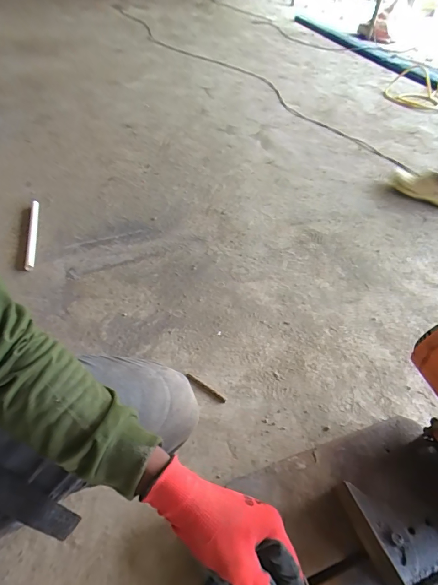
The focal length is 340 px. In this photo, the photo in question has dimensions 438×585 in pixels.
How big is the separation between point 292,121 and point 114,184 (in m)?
1.001

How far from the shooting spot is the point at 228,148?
5.065 ft

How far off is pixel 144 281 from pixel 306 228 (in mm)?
581

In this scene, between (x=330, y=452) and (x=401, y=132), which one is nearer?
(x=330, y=452)

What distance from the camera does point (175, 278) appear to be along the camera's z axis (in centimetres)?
98.7

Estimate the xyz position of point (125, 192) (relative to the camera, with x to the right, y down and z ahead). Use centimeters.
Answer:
(-34.6, -36.8, 125.6)

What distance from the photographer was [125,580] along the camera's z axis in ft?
1.771

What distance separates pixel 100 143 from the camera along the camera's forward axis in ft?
5.215

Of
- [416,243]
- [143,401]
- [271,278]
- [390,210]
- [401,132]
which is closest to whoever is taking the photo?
[143,401]

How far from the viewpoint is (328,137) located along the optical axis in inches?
63.74

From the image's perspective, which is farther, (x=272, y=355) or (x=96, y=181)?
(x=96, y=181)

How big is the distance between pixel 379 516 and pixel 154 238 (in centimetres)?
89.3

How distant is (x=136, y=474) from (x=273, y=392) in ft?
1.616

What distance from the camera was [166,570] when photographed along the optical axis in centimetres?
55.7

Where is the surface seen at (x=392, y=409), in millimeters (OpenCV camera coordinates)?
(389, 262, 763)

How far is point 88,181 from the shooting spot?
1.313 meters

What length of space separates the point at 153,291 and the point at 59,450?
2.119 feet

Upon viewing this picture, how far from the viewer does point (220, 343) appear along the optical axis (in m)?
0.850

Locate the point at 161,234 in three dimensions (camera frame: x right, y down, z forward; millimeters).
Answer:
(-186, -189, 1107)

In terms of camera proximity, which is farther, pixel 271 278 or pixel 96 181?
pixel 96 181

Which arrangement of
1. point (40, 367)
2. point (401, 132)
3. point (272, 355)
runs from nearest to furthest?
point (40, 367) < point (272, 355) < point (401, 132)

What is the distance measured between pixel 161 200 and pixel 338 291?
2.289ft

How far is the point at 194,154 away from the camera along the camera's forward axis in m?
1.480
